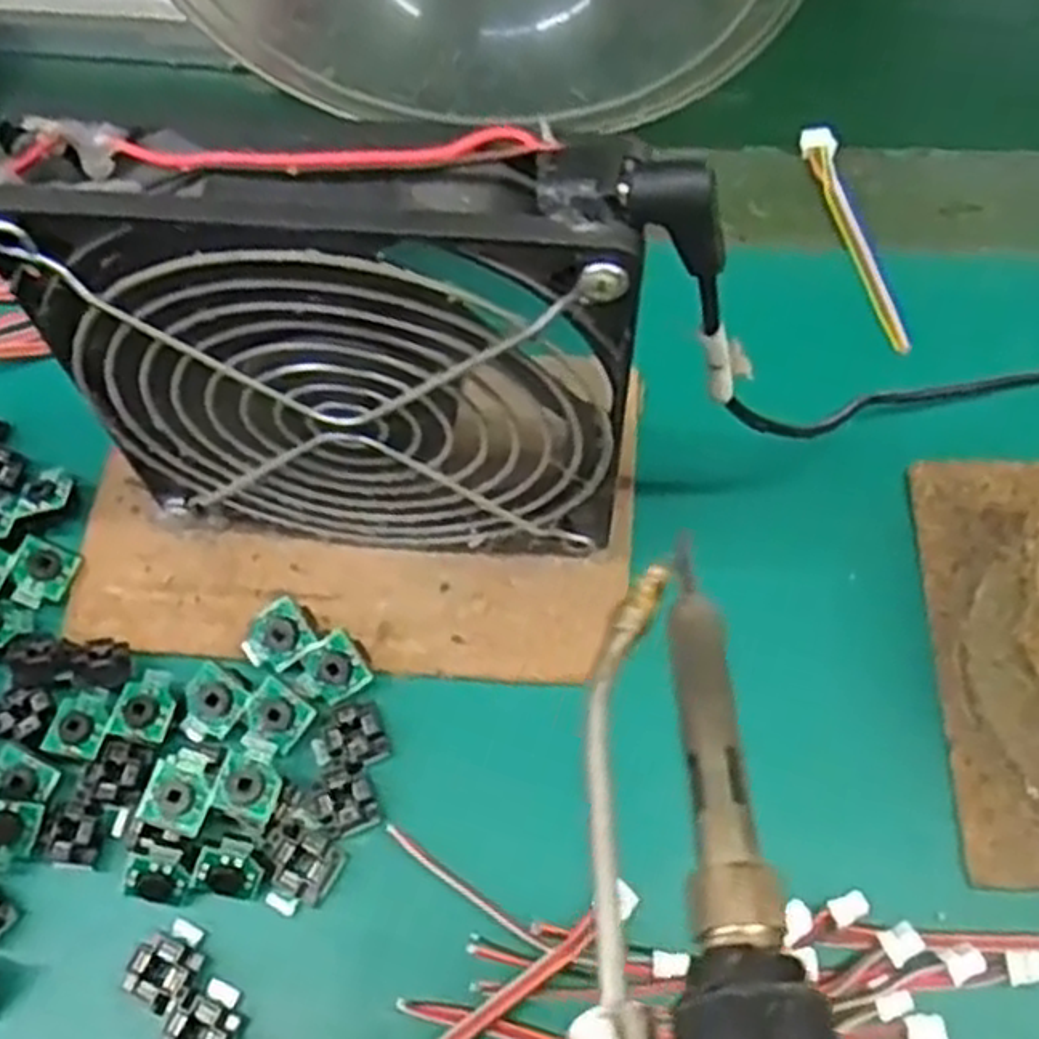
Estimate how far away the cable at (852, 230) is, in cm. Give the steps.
Edge pixels: (813, 127), (895, 351)
True size ≈ 7.2 cm
Apparent size = √((895 − 813)² + (351 − 127)²) = 239 px
Focal length ≈ 1090 px
Distance = focal length × true size / apparent size = 1090 × 7.2 / 239 = 32.8 cm
